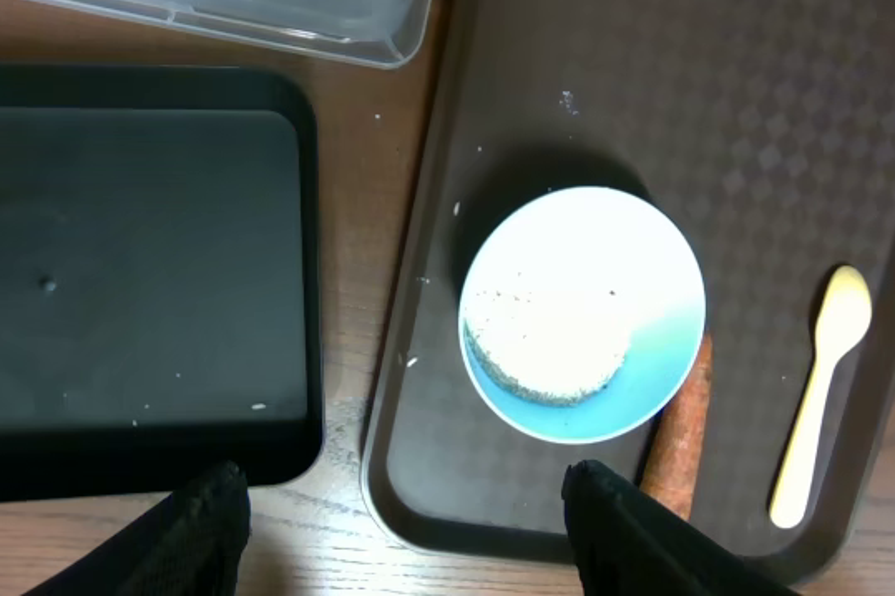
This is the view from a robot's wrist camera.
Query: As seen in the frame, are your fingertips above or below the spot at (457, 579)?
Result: above
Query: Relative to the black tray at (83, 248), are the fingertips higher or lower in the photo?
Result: lower
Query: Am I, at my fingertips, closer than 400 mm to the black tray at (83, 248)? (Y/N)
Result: Y
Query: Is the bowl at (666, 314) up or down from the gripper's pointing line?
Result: down
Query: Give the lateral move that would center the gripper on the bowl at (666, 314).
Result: 133 mm to the right
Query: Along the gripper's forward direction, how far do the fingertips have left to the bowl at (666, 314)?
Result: 169 mm
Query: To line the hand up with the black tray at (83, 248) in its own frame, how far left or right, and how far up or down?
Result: 155 mm to the left, 21 mm down
